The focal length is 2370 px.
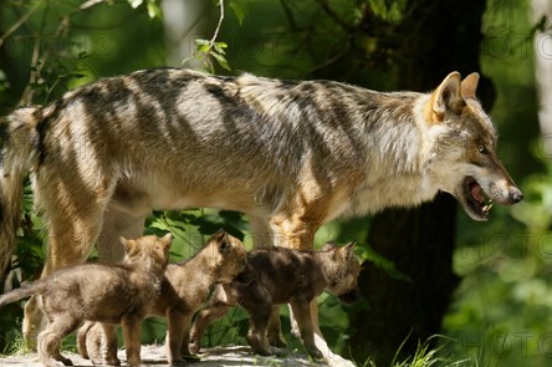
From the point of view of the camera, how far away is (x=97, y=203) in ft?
55.5

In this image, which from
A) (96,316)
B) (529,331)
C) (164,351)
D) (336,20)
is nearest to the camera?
(96,316)

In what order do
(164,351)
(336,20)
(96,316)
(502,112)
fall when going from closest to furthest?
(96,316), (164,351), (336,20), (502,112)

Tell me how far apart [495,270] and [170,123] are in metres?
20.0

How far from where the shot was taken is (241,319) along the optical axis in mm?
21040

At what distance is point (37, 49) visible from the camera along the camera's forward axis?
79.0 ft

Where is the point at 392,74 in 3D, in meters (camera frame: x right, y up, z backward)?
(1.24, 1.17, -25.33)

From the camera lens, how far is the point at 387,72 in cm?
2572

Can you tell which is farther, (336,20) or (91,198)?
(336,20)

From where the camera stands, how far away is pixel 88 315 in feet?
47.2

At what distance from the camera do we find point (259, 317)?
16.1 metres

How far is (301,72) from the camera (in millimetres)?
25950

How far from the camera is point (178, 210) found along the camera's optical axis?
20718mm

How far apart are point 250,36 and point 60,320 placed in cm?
1372

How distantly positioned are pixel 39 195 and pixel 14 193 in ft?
1.12

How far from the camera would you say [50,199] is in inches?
672

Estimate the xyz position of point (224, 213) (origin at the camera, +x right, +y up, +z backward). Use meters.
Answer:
(-0.45, -0.26, -20.63)

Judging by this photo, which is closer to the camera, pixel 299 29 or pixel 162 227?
pixel 162 227

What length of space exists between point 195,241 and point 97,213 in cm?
1014

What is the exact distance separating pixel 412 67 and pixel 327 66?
1.29 m

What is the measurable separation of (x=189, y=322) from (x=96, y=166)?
5.46 feet

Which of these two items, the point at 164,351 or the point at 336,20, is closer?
the point at 164,351

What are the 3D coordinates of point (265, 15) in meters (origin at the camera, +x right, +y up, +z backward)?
(-0.20, 3.25, -45.85)
